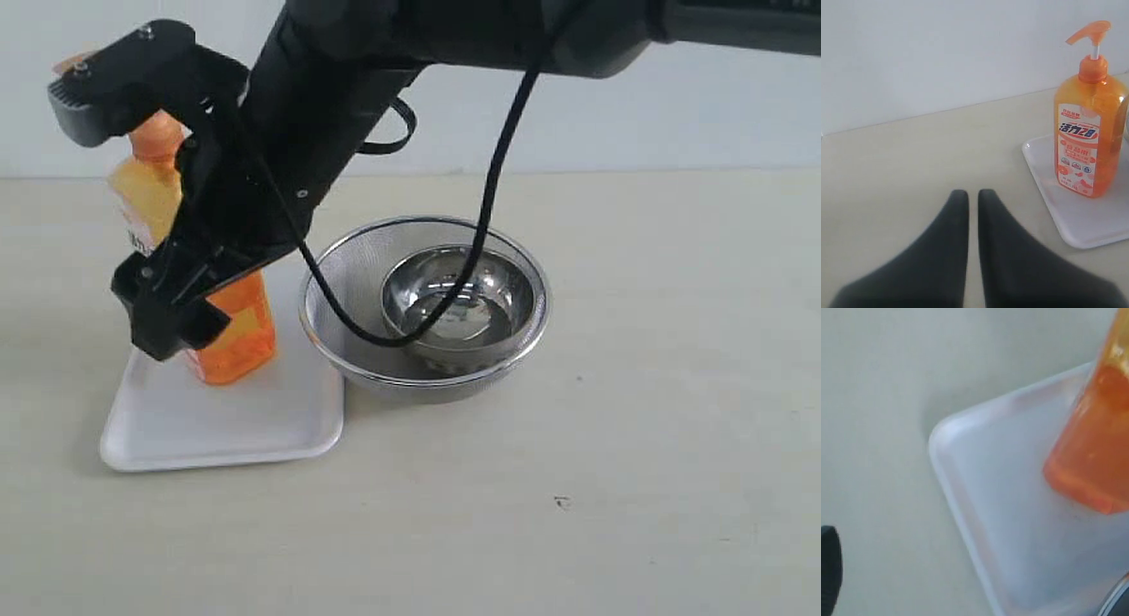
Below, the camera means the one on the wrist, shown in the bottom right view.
**closest to cam between the spot at (1115, 453) and the spot at (839, 405)? Answer in a sentence.**
The spot at (1115, 453) is nearer the lens.

**Need depth of the white tray @ (1007, 504) from the camera. Answer in a sentence.**
That's 313 millimetres.

**Quick check: how far is the white tray @ (1007, 504) from the spot at (1047, 561)? Tell me briefly.**
Around 56 millimetres.

**distance the spot at (839, 405) and the spot at (952, 543)
Tell me briefly.**
About 161 millimetres, straight-line.

**How far off is the spot at (987, 554) from whoever took this picture? Tell me briefly.**
About 303 millimetres.

